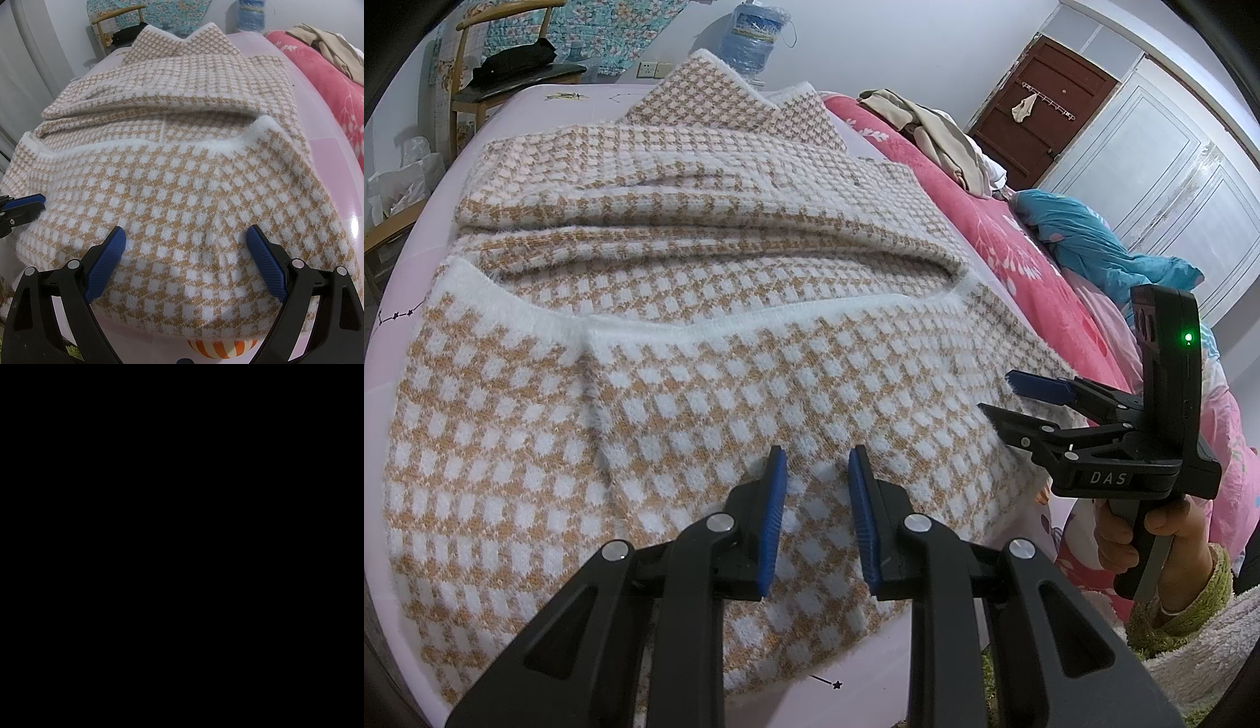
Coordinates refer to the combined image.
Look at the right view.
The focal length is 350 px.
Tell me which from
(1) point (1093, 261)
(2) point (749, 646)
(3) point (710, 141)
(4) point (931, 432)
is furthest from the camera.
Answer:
(1) point (1093, 261)

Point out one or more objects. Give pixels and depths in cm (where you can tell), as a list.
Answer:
- large tan-and-white checked knit garment (700, 365): 12.6 cm
- red floral blanket (980, 213): 45.9 cm
- pink sheet (550, 100)
- water bottle (755, 40)
- blue cloth (1092, 239): 59.4 cm
- chair (548, 72)

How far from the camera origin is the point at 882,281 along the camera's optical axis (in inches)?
9.52

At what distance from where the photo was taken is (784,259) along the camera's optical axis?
0.20 meters

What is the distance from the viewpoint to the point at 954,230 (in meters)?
0.39

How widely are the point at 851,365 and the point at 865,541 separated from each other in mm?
85

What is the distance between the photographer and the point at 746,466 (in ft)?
0.38

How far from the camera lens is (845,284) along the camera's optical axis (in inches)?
8.26

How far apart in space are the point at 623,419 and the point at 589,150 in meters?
0.20

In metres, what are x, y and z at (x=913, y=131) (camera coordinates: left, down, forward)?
(-0.213, -0.516, 0.566)

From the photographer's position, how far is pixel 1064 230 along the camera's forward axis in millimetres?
662

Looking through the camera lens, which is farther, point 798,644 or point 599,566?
point 798,644

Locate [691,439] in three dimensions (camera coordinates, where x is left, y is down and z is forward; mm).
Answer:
(41, 21, 111)

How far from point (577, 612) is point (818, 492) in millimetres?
89

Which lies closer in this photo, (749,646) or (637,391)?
(749,646)

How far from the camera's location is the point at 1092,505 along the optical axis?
0.985ft

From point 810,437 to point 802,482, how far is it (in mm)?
18

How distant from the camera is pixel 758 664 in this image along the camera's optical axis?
79mm
